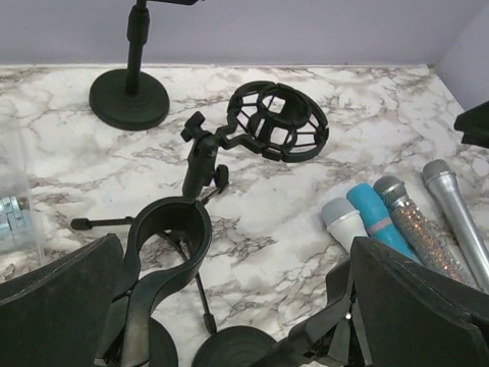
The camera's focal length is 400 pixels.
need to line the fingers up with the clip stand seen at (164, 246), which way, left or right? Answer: Left.
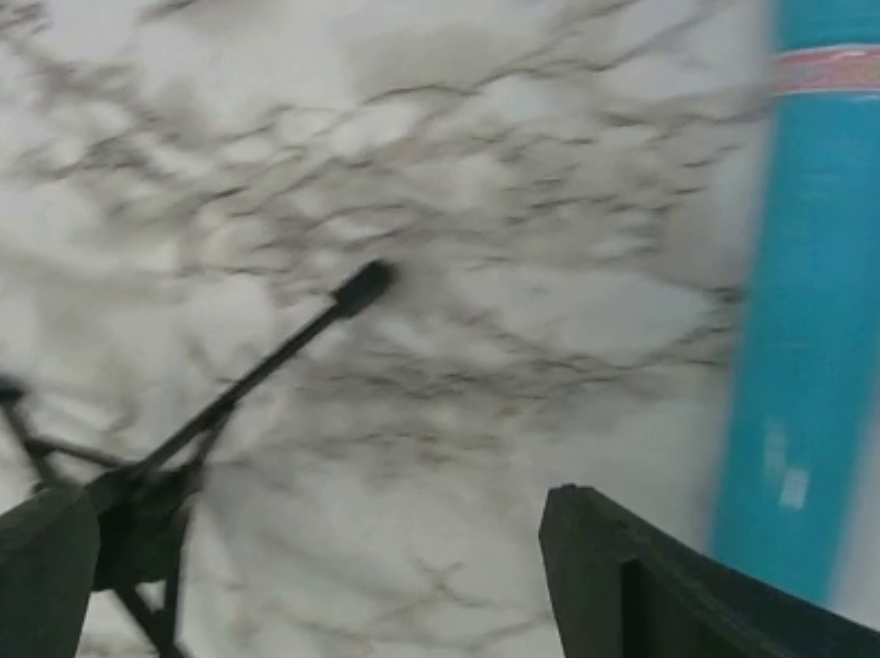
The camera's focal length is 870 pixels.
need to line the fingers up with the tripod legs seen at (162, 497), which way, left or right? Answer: Left.
